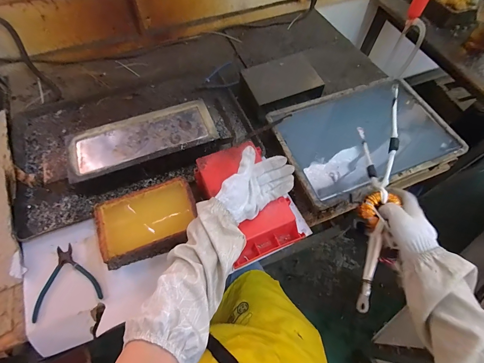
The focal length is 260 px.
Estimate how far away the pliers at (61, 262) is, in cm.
53.7
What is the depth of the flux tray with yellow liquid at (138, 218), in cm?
56.3
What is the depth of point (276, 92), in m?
0.727
